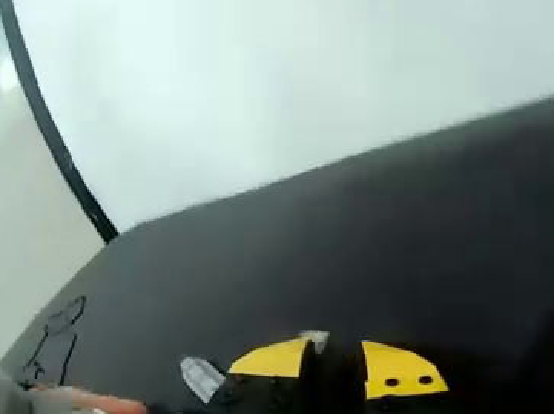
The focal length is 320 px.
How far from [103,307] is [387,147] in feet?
1.468

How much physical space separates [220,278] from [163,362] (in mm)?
99

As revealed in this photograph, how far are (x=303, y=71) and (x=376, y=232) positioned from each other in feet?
0.783

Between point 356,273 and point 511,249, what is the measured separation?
96 millimetres

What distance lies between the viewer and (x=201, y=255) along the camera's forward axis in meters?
0.373

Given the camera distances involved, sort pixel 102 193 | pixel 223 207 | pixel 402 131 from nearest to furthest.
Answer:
pixel 402 131 < pixel 223 207 < pixel 102 193

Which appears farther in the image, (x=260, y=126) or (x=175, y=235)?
(x=175, y=235)

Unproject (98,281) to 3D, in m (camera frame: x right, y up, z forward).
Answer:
(-0.355, -0.145, 0.555)

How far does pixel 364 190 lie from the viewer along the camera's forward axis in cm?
28.6

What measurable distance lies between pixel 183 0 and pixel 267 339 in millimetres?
443

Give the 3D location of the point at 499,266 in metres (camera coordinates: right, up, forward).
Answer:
(0.109, -0.031, 0.132)

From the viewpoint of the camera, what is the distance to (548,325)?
3.52 inches

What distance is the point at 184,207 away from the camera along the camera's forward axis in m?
0.648

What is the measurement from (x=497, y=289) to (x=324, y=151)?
318 millimetres

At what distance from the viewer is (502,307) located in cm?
11.3

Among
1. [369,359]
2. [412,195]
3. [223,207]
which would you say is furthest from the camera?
[223,207]

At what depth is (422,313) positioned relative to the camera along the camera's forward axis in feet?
0.458

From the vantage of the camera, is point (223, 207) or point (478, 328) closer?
point (478, 328)

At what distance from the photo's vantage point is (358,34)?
31.1 centimetres

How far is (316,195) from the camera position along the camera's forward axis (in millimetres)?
339

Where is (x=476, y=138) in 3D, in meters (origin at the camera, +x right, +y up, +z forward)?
(0.182, 0.063, 0.252)

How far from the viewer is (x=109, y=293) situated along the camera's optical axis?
0.452 meters

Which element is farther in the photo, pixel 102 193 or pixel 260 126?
pixel 102 193
